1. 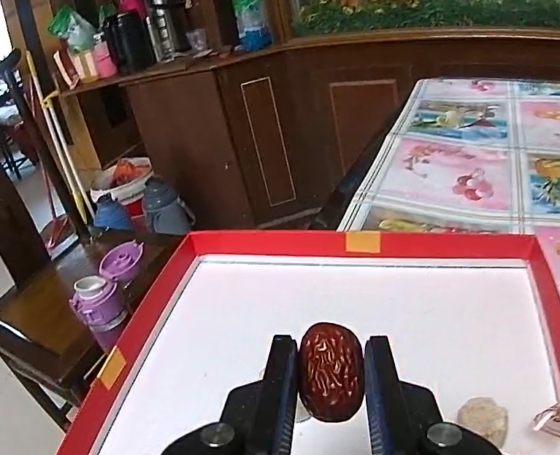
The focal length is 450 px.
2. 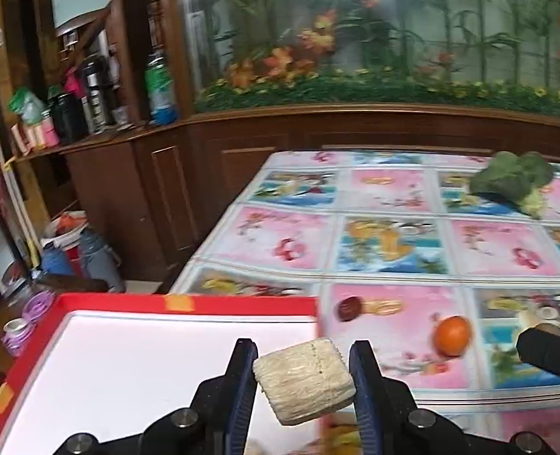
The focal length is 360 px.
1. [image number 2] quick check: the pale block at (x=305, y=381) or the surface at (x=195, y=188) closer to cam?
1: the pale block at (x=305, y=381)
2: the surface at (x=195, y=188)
1
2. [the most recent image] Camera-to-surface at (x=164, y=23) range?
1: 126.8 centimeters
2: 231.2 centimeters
1
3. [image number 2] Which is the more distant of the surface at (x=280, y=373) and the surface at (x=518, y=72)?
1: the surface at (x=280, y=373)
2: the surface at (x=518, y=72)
2
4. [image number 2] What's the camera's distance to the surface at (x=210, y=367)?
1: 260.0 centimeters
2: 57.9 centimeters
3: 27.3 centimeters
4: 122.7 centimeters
3
